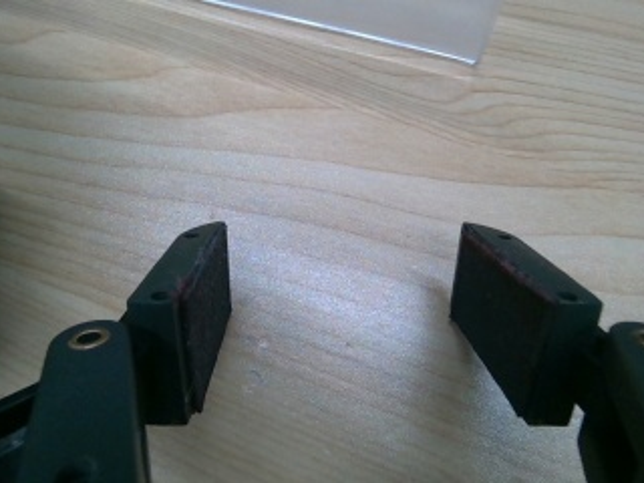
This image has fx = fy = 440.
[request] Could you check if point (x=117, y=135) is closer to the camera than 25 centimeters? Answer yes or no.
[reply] yes
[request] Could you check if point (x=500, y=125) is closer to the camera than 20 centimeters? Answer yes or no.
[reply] yes
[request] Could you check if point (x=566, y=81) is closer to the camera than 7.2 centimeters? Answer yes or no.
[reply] no
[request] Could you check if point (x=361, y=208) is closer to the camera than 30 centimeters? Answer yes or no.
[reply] yes
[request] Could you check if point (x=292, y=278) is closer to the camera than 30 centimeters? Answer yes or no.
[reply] yes
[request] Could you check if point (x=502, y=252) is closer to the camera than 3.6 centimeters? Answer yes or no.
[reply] no
